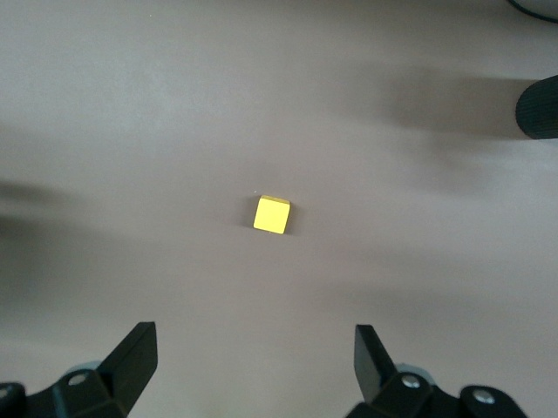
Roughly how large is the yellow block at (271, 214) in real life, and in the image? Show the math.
Actual size ≈ 5.4 cm
Edge pixels: (268, 231), (275, 198)
Apparent size = √((275 − 268)² + (231 − 198)²) = 34 px
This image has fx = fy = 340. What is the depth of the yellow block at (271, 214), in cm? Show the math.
Depth = focal length × actual size ÷ apparent size = 340 × 5.4 ÷ 34 = 54.0 cm
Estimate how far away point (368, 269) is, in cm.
59.9
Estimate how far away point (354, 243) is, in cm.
59.2
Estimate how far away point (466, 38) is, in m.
0.54
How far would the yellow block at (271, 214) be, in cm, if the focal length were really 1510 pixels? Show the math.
Depth = focal length × actual size ÷ apparent size = 1510 × 5.4 ÷ 34 = 239.8 cm
